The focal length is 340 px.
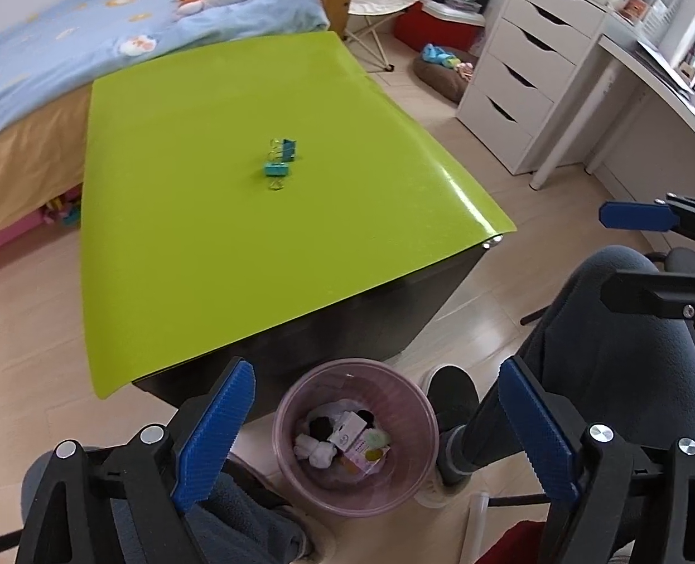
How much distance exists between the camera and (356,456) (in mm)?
533

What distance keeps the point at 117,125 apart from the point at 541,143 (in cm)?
115.2

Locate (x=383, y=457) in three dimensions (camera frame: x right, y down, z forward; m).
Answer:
(0.057, 0.305, 0.537)

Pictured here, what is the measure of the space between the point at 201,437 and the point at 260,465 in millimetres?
554

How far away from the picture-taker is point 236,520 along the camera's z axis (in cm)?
19.0

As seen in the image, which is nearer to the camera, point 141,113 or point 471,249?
point 471,249

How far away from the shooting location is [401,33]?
4.937 ft

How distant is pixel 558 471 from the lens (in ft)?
0.205

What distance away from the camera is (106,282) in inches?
10.29

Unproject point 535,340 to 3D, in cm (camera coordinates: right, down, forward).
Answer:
(18.9, 6.1, 30.7)

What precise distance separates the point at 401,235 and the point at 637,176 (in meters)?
1.406

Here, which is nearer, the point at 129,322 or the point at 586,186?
the point at 129,322

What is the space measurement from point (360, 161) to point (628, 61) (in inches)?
32.77

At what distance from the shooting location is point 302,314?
10.88 inches

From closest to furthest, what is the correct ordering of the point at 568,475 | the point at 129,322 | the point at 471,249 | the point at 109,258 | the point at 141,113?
1. the point at 568,475
2. the point at 129,322
3. the point at 109,258
4. the point at 471,249
5. the point at 141,113

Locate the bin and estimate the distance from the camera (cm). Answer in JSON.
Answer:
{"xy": [355, 439], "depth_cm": 54.1}

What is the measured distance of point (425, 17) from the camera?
1306 millimetres

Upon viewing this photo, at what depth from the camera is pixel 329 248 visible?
1.029 feet
